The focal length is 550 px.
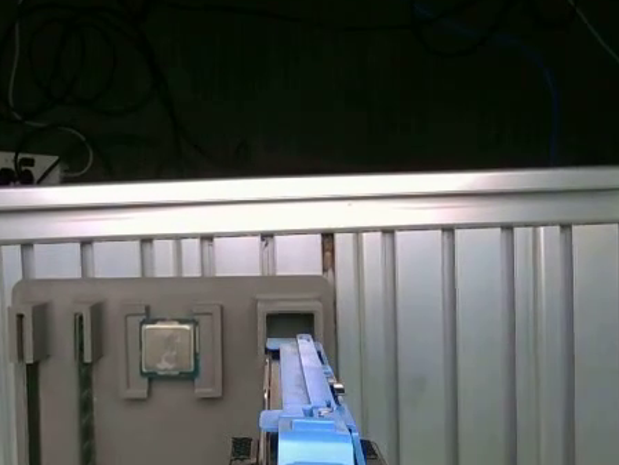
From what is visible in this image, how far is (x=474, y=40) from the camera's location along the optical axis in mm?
1227

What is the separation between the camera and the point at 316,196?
0.36m

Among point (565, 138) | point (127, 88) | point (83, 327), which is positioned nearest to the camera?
point (83, 327)

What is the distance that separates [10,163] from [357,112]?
74.4 cm

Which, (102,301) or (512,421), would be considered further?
(512,421)

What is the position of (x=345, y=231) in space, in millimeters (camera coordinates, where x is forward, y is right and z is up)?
(363, 23, 1)

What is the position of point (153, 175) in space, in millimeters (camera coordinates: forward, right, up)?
(1155, -334, 121)

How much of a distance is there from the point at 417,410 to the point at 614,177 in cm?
20.2

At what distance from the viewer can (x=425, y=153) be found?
1.21 meters

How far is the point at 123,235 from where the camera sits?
35.1 centimetres

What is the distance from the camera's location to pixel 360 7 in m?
1.21

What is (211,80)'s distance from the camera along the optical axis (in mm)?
1171

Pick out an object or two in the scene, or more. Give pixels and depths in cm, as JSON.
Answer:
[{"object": "processor chip", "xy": [170, 349], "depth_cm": 33.3}, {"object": "ribbed metal table", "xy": [554, 370], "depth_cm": 37.2}]

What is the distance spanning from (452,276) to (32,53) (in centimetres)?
111.3

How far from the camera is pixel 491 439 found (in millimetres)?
368

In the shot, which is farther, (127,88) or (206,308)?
(127,88)

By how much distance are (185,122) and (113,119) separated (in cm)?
15.3

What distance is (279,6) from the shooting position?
3.900 feet
